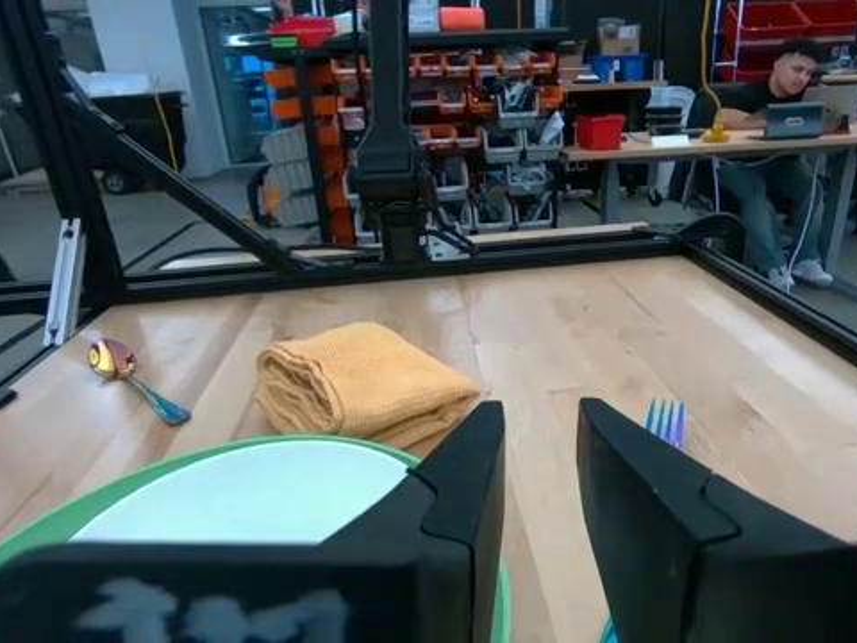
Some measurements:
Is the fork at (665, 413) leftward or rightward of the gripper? right
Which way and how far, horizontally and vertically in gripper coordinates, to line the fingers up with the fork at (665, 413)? right 4.4 inches, down 5.5 inches
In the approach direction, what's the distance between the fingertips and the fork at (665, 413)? 9.9 inches
